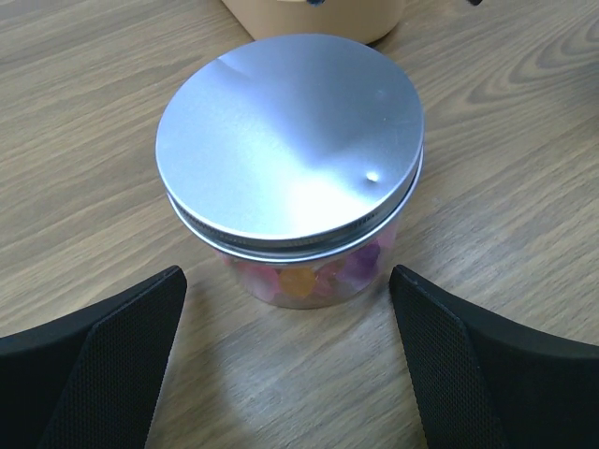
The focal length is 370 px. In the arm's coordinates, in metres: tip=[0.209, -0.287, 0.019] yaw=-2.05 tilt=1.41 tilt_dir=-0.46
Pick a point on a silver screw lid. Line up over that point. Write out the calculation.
Silver screw lid: at (290, 140)
Spot straight below the gripper: (286, 275)
Offset right in the picture ~ 0.008 m
Offset up in the picture ~ 0.017 m
Picture right, in the arm's axes = (cos(yaw), sin(yaw)) = (cos(-2.05), sin(-2.05)) = (-0.461, -0.887)
Picture up, in the arm's axes = (-sin(yaw), cos(yaw)) = (0.887, -0.461)
Move = offset right * picture right + offset up * picture up = 0.008 * (-0.461, -0.887) + 0.017 * (0.887, -0.461) = (0.011, -0.015) m
Goal = tip + move = (0.209, -0.287) + (0.011, -0.015) = (0.220, -0.302) m
Length of the move = sqrt(0.011**2 + (-0.015)**2) = 0.019 m
Already lined up (within 0.02 m)? 0.019 < 0.02, so yes
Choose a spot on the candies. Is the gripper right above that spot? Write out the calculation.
Candies: at (310, 278)
Spot straight below the gripper: (286, 275)
Offset right in the picture ~ 0.012 m
Offset up in the picture ~ -0.012 m
Picture right, in the arm's axes = (cos(yaw), sin(yaw)) = (cos(-2.05), sin(-2.05)) = (-0.461, -0.887)
Picture up, in the arm's axes = (-sin(yaw), cos(yaw)) = (0.887, -0.461)
Move = offset right * picture right + offset up * picture up = 0.012 * (-0.461, -0.887) + (-0.012) * (0.887, -0.461) = (-0.016, -0.005) m
Goal = tip + move = (0.209, -0.287) + (-0.016, -0.005) = (0.193, -0.292) m
Length of the move = sqrt((-0.016)**2 + (-0.005)**2) = 0.017 m
Lined up (within 0.02 m)? 0.017 < 0.02, so yes
